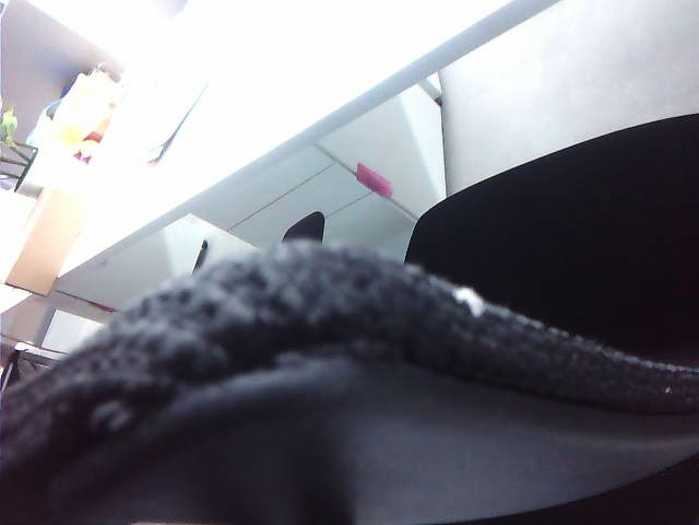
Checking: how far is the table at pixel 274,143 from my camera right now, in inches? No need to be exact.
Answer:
24in
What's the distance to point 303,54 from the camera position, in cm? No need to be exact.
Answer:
67cm
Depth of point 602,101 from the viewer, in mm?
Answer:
1267mm
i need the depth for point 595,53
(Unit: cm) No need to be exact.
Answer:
134cm
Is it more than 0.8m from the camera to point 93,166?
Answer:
Yes
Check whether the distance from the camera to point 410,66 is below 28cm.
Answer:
No
